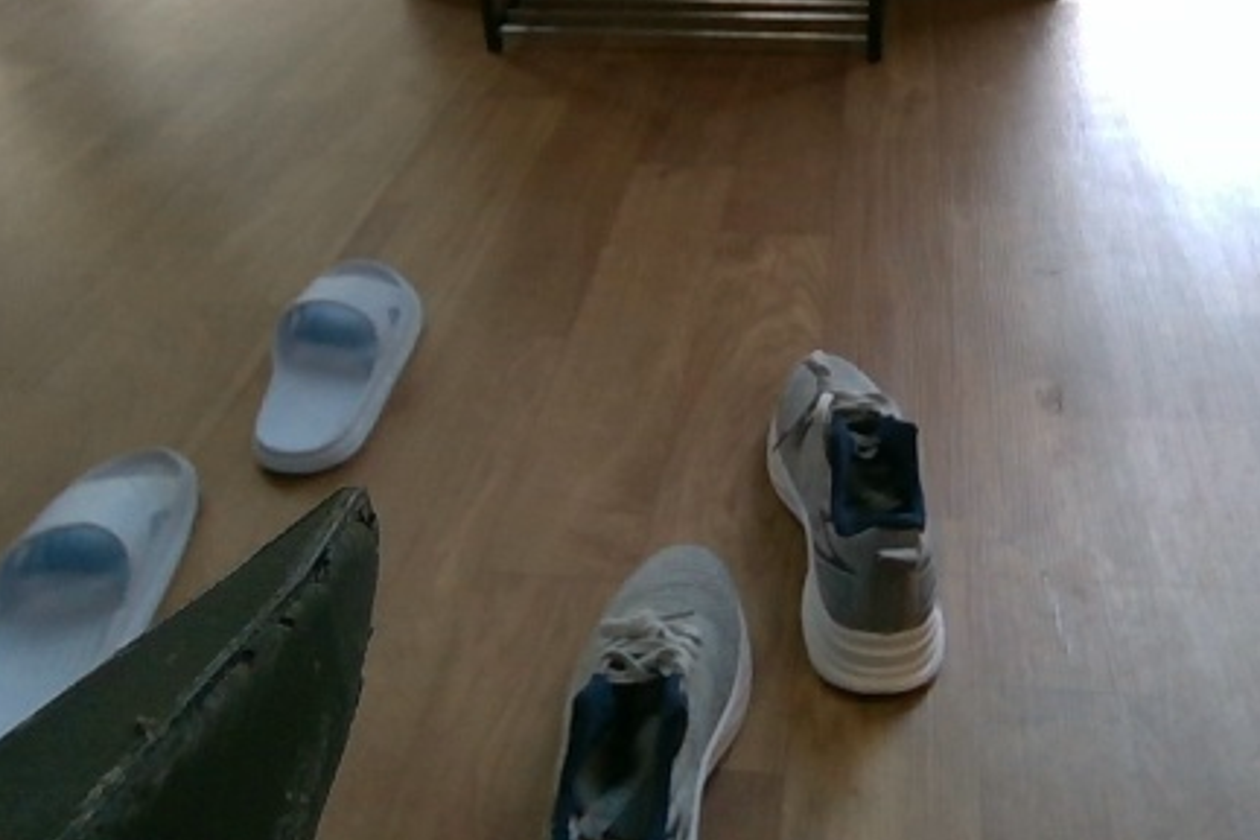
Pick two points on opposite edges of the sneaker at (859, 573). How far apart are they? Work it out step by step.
Physical size ≈ 22.2 cm
Opposite edges: (829, 358), (876, 693)
Apparent size = √((876 − 829)² + (693 − 358)²) = 338 px
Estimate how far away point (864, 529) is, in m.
0.634
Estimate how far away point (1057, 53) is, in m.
1.463
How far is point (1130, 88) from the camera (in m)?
1.373
